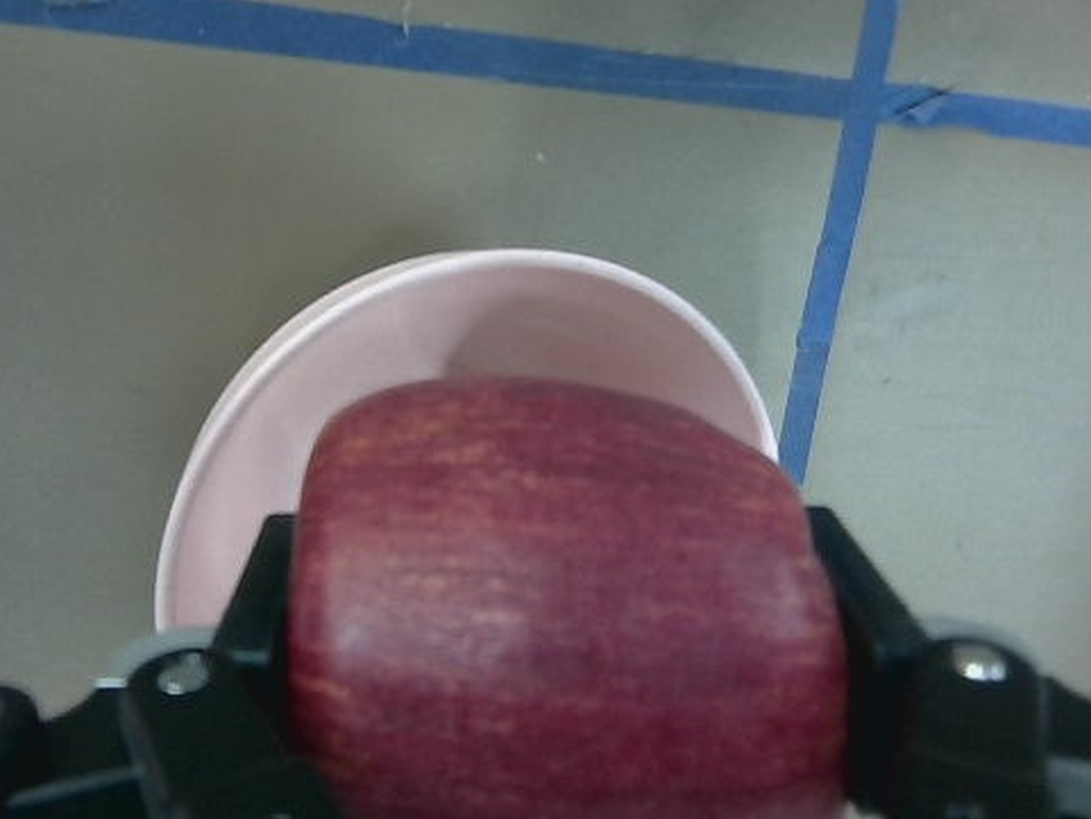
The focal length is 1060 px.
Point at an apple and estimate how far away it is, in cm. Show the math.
Pixel: (570, 645)
Edges: (289, 617), (835, 617)
Span in the image = 835 - 289 = 546 px
Actual span ~ 6.4 cm
Distance = focal length * actual span / span in the image = 1060 * 6.4 / 546 = 12.4 cm
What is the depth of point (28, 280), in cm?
21.0
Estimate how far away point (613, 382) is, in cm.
24.2
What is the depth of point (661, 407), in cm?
14.9
